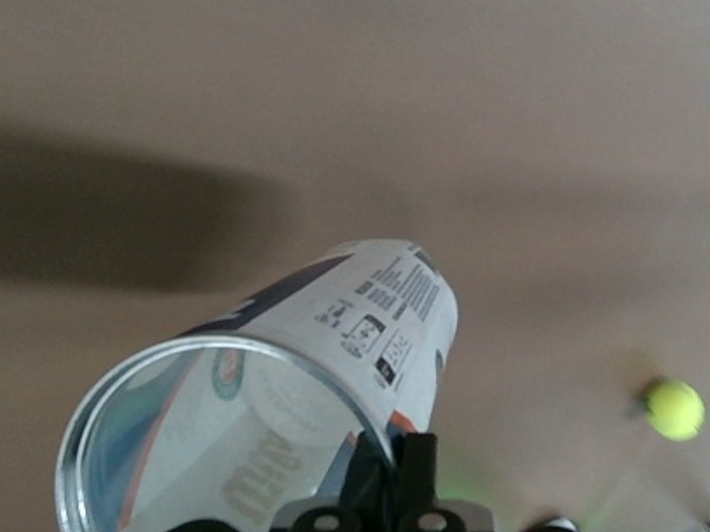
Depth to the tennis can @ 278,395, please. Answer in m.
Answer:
0.246 meters.
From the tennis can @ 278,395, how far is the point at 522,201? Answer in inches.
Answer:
12.0 inches.
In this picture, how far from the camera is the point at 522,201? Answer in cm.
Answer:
49.2 centimeters.
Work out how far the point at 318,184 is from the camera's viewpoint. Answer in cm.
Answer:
39.7 centimeters.
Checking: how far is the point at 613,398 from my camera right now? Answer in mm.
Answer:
755 millimeters.
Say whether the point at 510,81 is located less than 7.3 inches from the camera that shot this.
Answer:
No.
